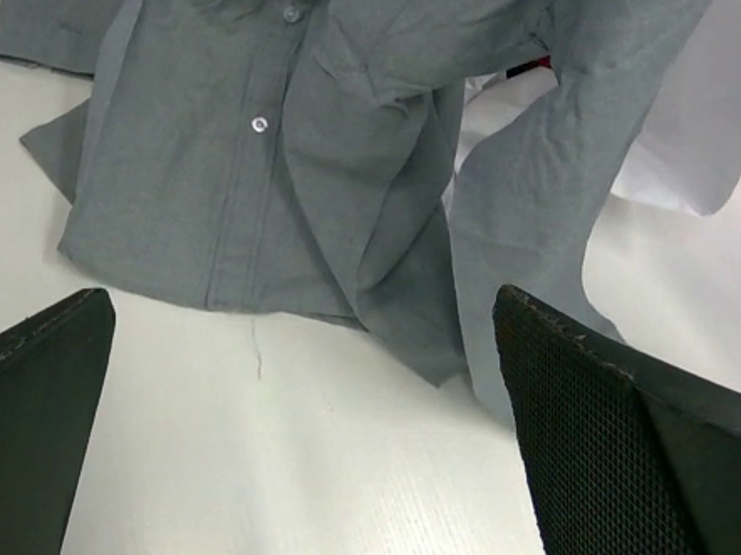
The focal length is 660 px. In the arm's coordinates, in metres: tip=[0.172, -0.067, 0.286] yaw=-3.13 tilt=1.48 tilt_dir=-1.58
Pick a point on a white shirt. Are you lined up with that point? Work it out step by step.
White shirt: pixel (736, 101)
Going straight down, the gripper lands at: (192, 521)
Gap right in the image ≈ 0.345 m
Gap up in the image ≈ 0.261 m
Image right, in the arm's axes = (cos(yaw), sin(yaw)) = (cos(-3.13), sin(-3.13)) = (-1.000, -0.012)
Image up, in the arm's axes = (-sin(yaw), cos(yaw)) = (0.012, -1.000)
Move = gap right × image right + gap up × image up = 0.345 × (-1.000, -0.012) + 0.261 × (0.012, -1.000) = (-0.342, -0.265) m
Target = tip + move = (0.172, -0.067) + (-0.342, -0.265) = (-0.170, -0.332) m
Distance to move = √((-0.342)² + (-0.265)²) = 0.433 m
Lined up (within 0.02 m)? 0.433 ≥ 0.02, so no
